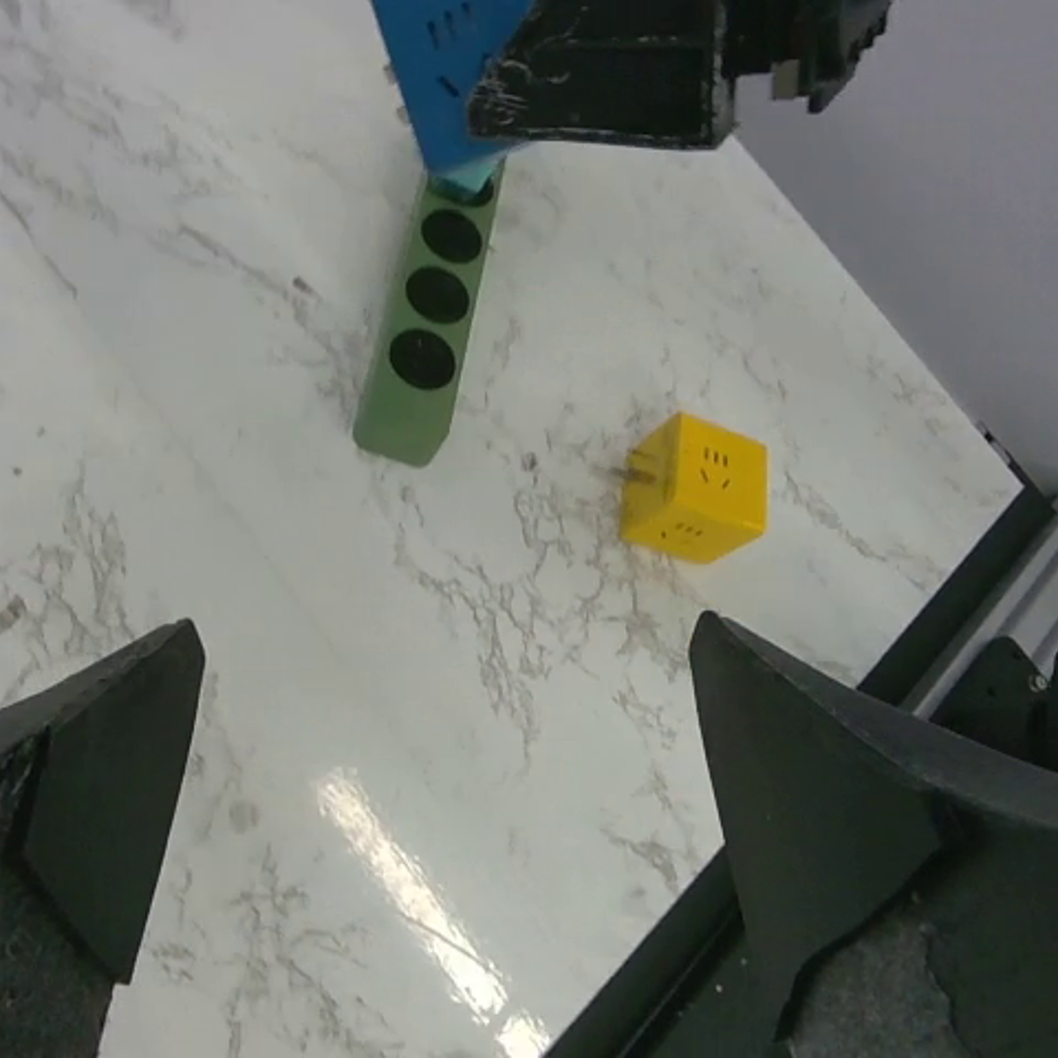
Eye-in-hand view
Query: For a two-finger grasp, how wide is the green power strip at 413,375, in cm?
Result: 4.6 centimeters
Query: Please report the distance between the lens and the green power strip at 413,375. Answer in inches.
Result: 18.0 inches
